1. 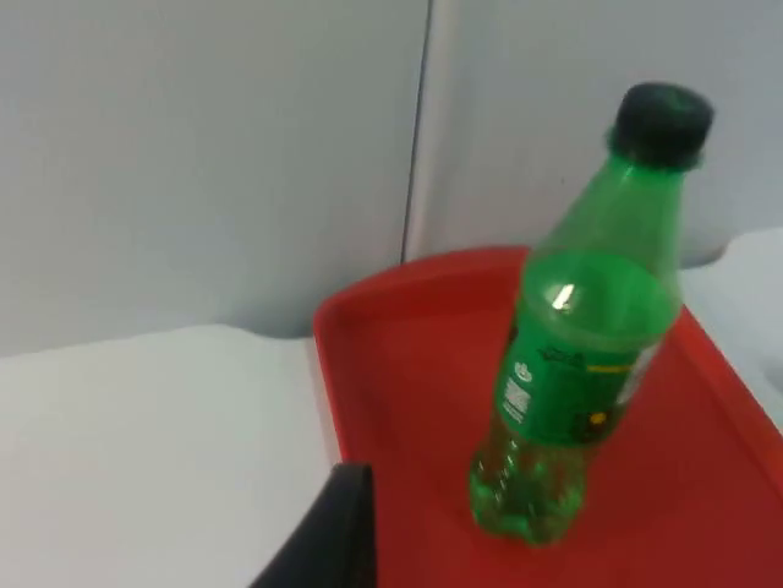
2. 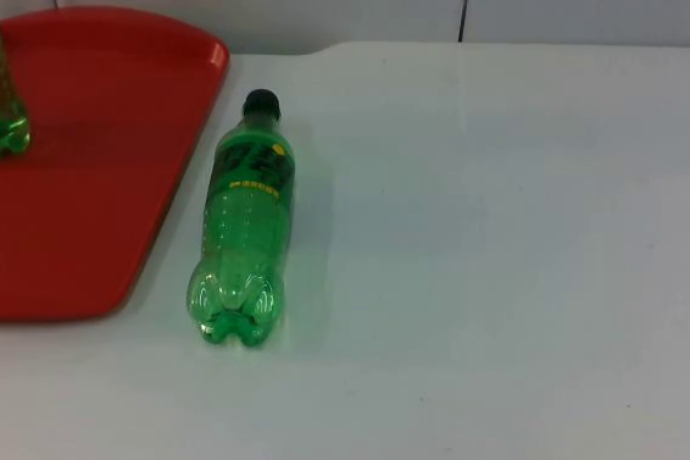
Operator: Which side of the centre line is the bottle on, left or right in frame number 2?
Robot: Left.
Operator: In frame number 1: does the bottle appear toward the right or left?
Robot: Right.
